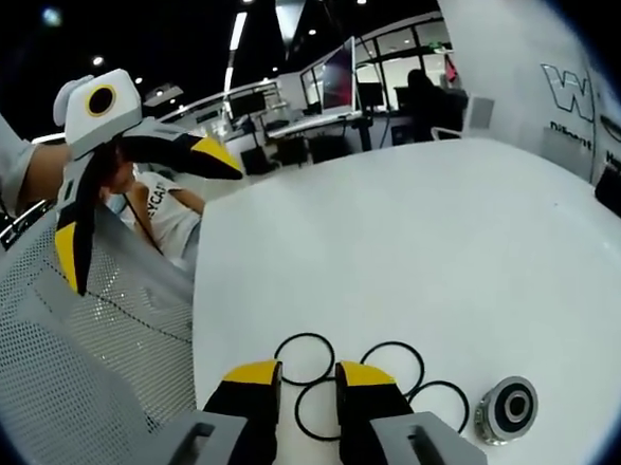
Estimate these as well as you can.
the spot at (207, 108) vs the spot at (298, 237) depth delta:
3.360 m
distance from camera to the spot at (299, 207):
0.356 m
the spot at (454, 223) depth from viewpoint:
0.241 m
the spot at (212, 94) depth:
3.525 m
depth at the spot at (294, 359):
0.140 m
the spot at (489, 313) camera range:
0.129 m
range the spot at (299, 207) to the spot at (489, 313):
0.297 m
